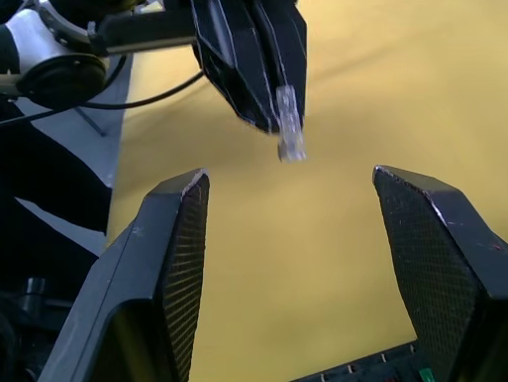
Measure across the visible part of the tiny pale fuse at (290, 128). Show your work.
Real size ≈ 2.2 cm
Opposite edges: (289, 85), (292, 161)
Size in the image = sqrt((292 - 289)^2 + (161 - 85)^2) = 76 px
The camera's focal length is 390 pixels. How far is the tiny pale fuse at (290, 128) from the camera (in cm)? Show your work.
Depth = focal length * real size / size in the image = 390 * 2.2 / 76 = 11.3 cm
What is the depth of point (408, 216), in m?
0.081
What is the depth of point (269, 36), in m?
0.128
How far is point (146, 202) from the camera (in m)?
0.075
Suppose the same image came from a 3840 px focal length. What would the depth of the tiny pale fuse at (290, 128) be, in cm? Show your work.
Depth = focal length * real size / size in the image = 3840 * 2.2 / 76 = 111.2 cm
